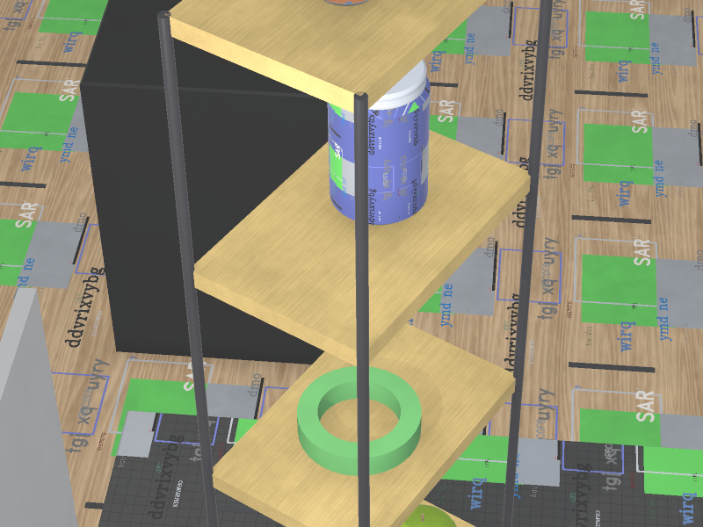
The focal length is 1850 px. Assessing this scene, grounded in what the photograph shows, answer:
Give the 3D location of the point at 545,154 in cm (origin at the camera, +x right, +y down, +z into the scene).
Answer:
(39.2, -22.1, 375.2)

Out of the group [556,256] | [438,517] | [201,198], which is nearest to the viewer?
[438,517]

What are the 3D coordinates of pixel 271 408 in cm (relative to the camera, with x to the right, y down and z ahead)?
(-7.5, 13.5, 172.7)

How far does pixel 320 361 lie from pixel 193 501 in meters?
0.308

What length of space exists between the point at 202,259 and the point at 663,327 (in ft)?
6.583

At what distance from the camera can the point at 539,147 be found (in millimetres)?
1559

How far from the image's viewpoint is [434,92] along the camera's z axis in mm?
3903

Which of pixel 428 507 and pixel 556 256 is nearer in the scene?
pixel 428 507

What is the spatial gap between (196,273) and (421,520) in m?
0.478

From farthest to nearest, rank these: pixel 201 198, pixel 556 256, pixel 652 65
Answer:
1. pixel 652 65
2. pixel 556 256
3. pixel 201 198

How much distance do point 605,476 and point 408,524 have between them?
272mm

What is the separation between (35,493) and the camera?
2038mm

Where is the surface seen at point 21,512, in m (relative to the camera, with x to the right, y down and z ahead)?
(-0.353, 0.266, 1.982)

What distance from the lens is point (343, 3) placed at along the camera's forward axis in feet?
4.355

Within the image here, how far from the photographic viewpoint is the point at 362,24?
131.7 centimetres

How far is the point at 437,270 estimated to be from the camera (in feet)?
4.906

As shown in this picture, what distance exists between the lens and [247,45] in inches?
51.18

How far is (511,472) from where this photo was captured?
1.843 m

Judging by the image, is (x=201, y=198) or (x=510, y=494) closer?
(x=510, y=494)

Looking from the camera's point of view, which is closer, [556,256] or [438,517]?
[438,517]

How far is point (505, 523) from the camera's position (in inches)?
74.75

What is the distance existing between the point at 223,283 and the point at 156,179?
1593 millimetres

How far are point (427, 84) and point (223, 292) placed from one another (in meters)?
0.233
